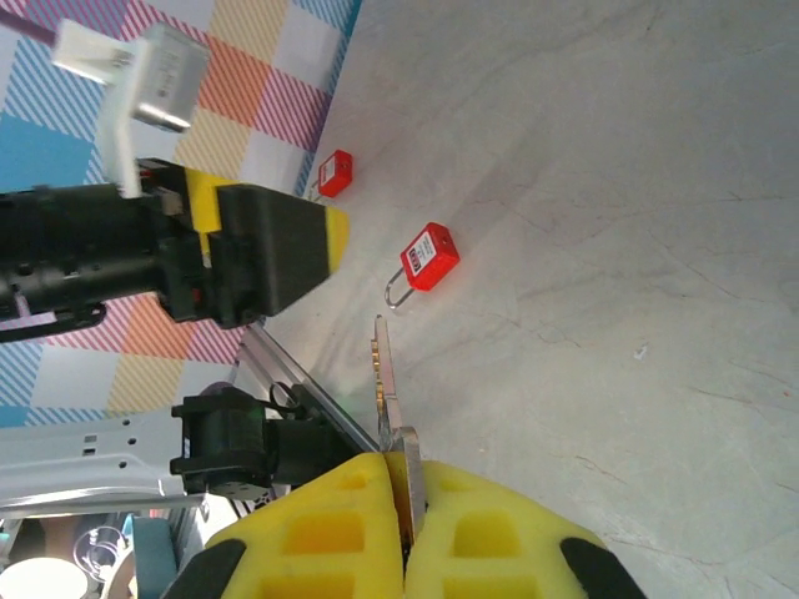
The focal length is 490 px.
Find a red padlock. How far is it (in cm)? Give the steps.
Pixel: (430, 258)
Edges: (403, 252), (435, 284)
Span in pixels = sqrt((435 - 403)**2 + (284 - 252)**2) = 45 px
True span ~ 4.0 cm
Depth = focal length * true span / span in pixels = 490 * 4.0 / 45 = 43.6 cm
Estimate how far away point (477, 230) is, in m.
0.391
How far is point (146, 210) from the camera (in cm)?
22.9
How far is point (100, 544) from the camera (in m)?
0.810
